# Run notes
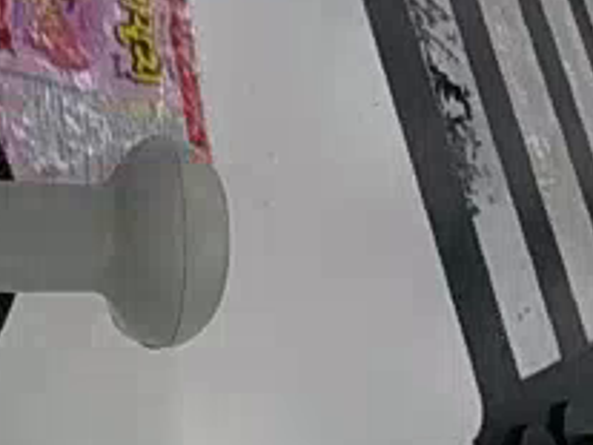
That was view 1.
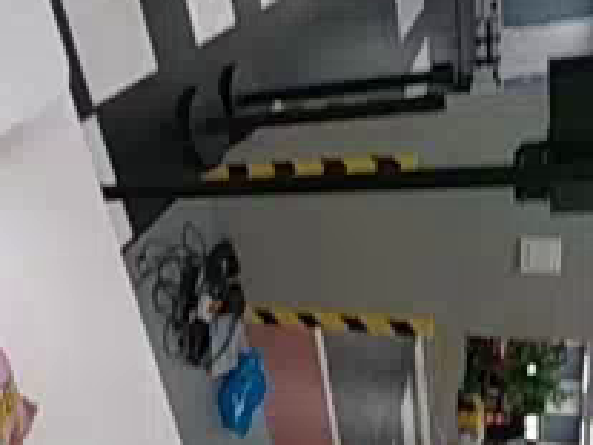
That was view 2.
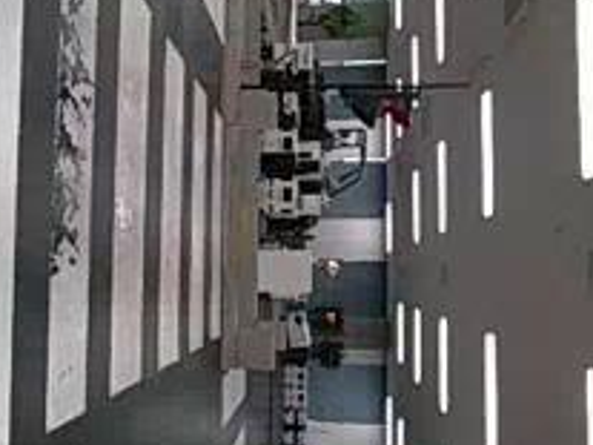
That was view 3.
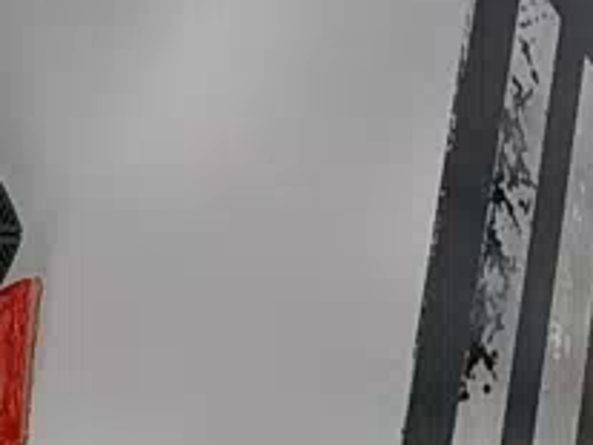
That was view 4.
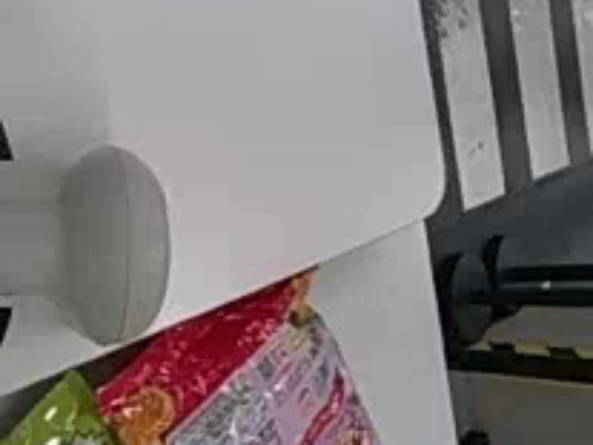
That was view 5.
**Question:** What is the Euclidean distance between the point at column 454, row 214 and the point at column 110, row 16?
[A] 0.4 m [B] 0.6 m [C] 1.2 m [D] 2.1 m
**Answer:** [D] 2.1 m

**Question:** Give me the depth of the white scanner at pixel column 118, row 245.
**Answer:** 0.2 m

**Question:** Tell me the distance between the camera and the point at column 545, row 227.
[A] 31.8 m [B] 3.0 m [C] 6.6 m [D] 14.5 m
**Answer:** [B] 3.0 m

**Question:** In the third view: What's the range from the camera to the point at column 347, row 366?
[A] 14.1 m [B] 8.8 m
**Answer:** [A] 14.1 m

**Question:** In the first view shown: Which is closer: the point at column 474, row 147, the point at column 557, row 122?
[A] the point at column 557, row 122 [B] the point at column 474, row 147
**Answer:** [B] the point at column 474, row 147

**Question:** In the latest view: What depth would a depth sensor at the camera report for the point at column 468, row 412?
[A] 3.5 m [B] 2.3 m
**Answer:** [B] 2.3 m

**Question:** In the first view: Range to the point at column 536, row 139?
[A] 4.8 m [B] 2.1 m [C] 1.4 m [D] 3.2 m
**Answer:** [D] 3.2 m

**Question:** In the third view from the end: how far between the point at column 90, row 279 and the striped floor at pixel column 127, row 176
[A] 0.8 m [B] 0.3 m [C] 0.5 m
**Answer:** [A] 0.8 m

